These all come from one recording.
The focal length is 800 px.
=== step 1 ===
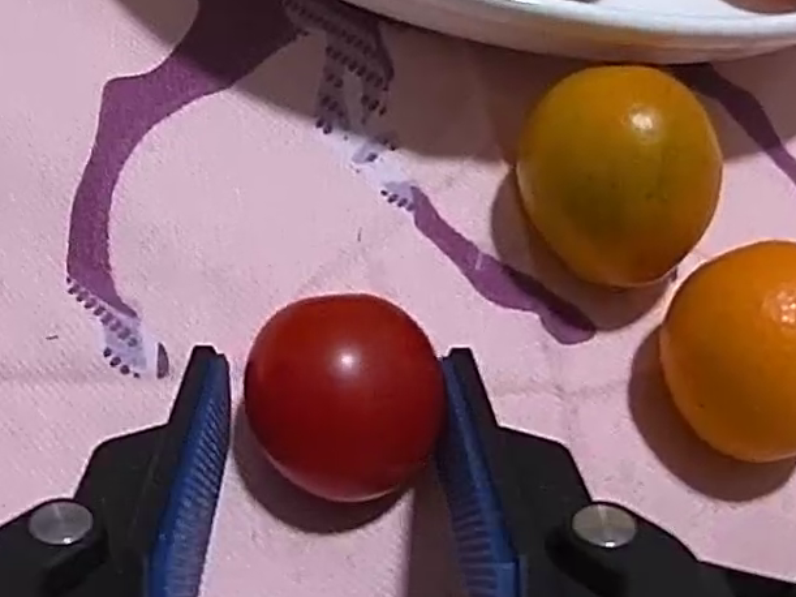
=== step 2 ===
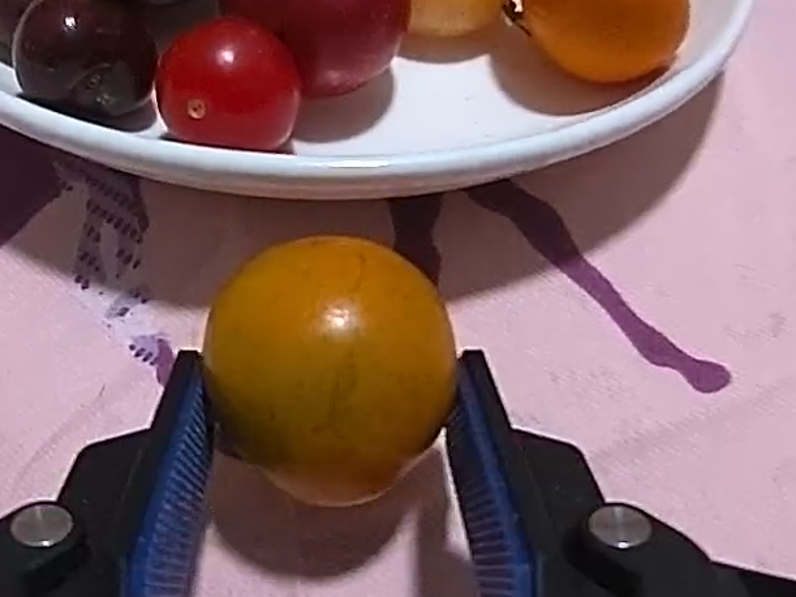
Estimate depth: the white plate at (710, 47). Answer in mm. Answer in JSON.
{"estimate_mm": 164}
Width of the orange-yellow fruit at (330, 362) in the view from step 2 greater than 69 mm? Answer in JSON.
{"estimate": false}
